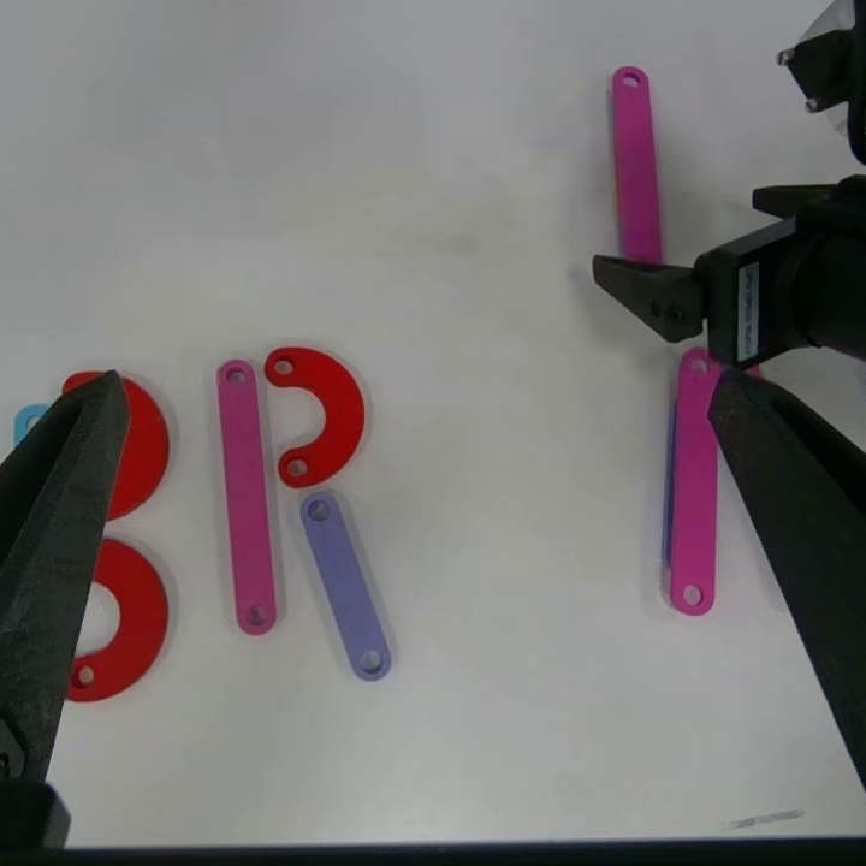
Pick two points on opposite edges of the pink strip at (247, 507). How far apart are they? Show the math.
Real size ≈ 13.0 cm
Edge pixels: (236, 359), (257, 634)
Size in pixels = √((257 − 236)² + (634 − 359)²) = 276 px
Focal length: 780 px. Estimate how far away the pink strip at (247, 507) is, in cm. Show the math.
Depth = focal length × real size ÷ size in pixels = 780 × 13.0 ÷ 276 = 36.7 cm
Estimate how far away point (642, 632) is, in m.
0.356
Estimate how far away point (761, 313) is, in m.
0.308
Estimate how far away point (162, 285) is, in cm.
39.5
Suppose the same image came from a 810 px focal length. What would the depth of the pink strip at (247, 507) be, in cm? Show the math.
Depth = focal length × real size ÷ size in pixels = 810 × 13.0 ÷ 276 = 38.2 cm
